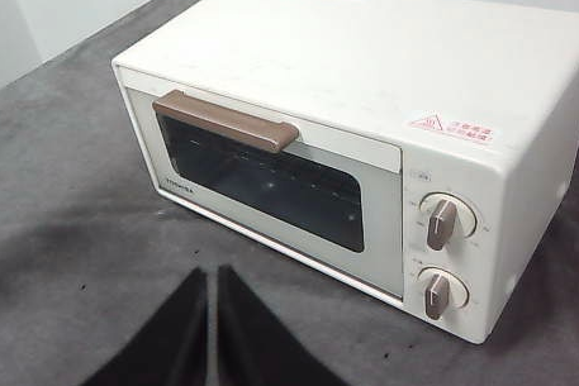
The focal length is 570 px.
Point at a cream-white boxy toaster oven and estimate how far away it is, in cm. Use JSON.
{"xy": [385, 134], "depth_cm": 37.8}
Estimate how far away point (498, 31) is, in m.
0.451
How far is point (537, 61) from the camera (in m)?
0.408
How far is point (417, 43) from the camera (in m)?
0.460
